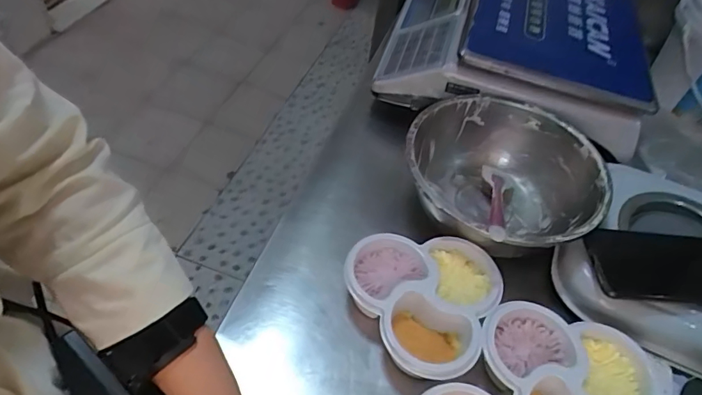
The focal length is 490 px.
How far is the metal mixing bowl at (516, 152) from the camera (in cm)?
53.1
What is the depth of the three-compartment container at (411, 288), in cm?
44.9
